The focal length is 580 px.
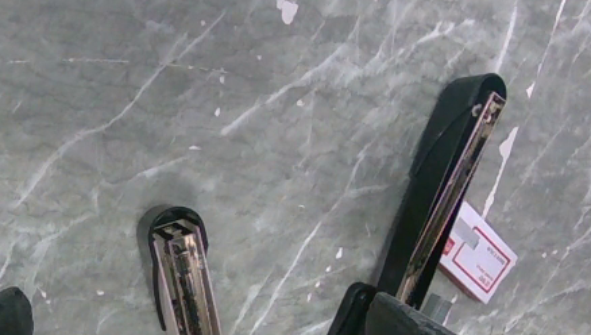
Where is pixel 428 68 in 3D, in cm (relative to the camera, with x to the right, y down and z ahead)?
(7.4, -5.5, 35.1)

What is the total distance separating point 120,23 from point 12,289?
159mm

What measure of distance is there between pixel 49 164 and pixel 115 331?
0.09 m

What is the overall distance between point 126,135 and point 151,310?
0.291 ft

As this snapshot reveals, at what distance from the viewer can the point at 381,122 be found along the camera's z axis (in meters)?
0.34

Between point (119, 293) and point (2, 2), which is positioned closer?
point (2, 2)

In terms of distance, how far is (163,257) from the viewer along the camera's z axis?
0.26 metres

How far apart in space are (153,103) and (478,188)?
0.717 feet

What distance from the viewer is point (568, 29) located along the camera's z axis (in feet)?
1.32

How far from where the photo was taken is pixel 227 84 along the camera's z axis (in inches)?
11.40

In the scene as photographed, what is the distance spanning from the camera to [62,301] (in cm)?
26.1

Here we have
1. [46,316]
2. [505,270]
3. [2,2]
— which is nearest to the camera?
[2,2]

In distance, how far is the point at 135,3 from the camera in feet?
0.86

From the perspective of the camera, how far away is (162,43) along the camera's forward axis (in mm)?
270

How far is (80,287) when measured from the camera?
0.26 m

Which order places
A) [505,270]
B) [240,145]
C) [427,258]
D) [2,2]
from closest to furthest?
1. [2,2]
2. [240,145]
3. [427,258]
4. [505,270]

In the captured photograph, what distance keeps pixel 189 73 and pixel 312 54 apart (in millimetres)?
68

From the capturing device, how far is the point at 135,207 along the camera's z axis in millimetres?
273

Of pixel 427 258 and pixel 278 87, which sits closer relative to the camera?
pixel 278 87

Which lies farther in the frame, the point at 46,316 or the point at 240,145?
the point at 240,145

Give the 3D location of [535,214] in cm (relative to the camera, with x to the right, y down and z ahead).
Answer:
(16.0, 3.3, 41.6)

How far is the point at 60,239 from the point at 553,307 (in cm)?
35.7

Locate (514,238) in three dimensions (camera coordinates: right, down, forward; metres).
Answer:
(0.146, 0.049, 0.410)
